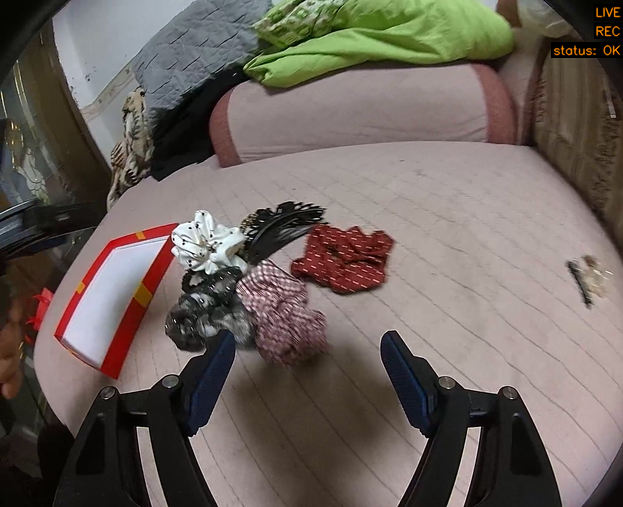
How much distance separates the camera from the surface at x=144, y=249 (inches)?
From the viewpoint of this photo, the surface at x=144, y=249 is 14.7 inches away.
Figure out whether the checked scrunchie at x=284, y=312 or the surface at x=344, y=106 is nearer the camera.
From the camera's viewpoint, the closer of the surface at x=344, y=106 and the checked scrunchie at x=284, y=312 is the checked scrunchie at x=284, y=312.
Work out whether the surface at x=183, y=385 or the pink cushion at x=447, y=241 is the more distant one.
Seen from the camera, of the surface at x=183, y=385 and the pink cushion at x=447, y=241 the further one is the pink cushion at x=447, y=241.
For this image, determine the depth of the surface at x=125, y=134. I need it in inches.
The distance between the lens and the surface at x=125, y=134 is 23.4 inches.
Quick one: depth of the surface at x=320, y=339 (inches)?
The distance between the lens and the surface at x=320, y=339 is 7.1 inches.
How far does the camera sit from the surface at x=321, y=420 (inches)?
The estimated depth of the surface at x=321, y=420 from the camera is 6.0 inches.
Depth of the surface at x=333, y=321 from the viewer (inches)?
The range from the camera to the surface at x=333, y=321 is 8.2 inches.
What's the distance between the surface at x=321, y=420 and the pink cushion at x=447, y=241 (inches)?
A straight line from the surface at x=321, y=420 to the pink cushion at x=447, y=241 would be 8.4 inches long.
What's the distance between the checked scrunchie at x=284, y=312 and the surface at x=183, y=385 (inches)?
Straight-line distance, the checked scrunchie at x=284, y=312 to the surface at x=183, y=385: 4.5 inches.
